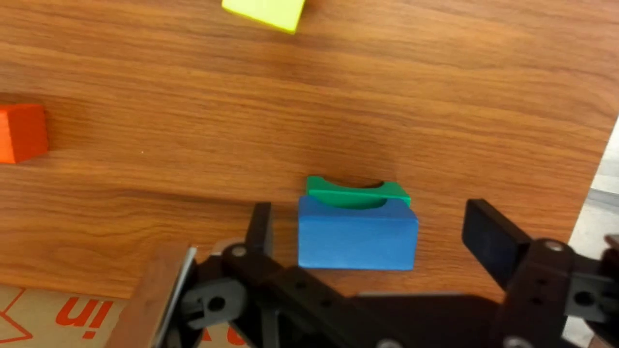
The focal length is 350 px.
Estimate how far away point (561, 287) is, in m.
0.09
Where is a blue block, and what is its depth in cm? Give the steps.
Pixel: (357, 241)
Edge pixels: (298, 231), (416, 235)
Size in the image = √((416 - 298)² + (235 - 231)²) = 118 px
True size ≈ 6.5 cm
Distance from the camera = focal length × true size / size in the image = 350 × 6.5 / 118 = 19.3 cm
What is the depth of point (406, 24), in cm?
21.6
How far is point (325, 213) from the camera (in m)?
0.20
